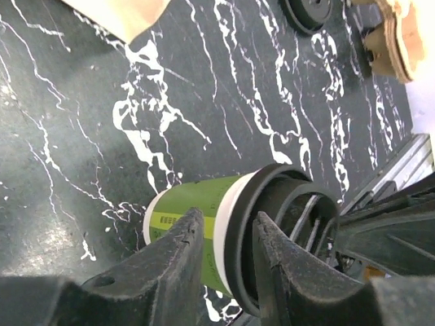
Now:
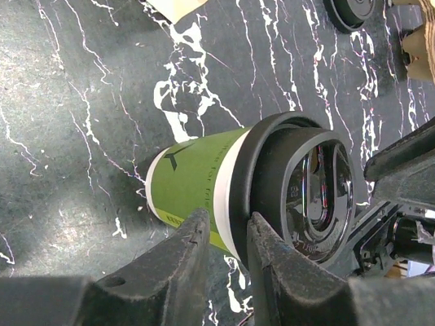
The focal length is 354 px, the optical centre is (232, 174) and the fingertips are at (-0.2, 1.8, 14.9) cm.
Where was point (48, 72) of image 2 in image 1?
[0, 104]
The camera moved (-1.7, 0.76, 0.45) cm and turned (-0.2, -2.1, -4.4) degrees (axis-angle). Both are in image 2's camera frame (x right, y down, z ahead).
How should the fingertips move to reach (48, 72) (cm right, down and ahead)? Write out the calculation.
Match in image 1: (0, 104)
Lens distortion: small
Corrected for the turn = (0, 104) rotated by (0.2, 2.1, 4.4) degrees = (24, 88)
Disparity in x = 24 - 48 = -24 px
Pixels from centre = 24 - 232 = -208 px
Depth = (focal length * move right - pixels from centre * move ahead) / disparity = (354 * (-1.7) - (-208) * 0.45) / (-24) = (-601.8 - (-93.6)) / (-24) = -508.2 / (-24) = 21.2 cm
Right of the camera = (x - centre x) * depth / focal length = (48 - 232) * 21.2 / 354 = -11.0 cm
Down from the camera = (y - centre y) * depth / focal length = (72 - 174) * 21.2 / 354 = -6.1 cm
Offset = (right, down, depth) - fingertips = (-11.0, -6.1, 21.2) - (-0.2, 1.8, 14.9) = (-10.8, -7.9, 6.3) cm
Between the fingers? no
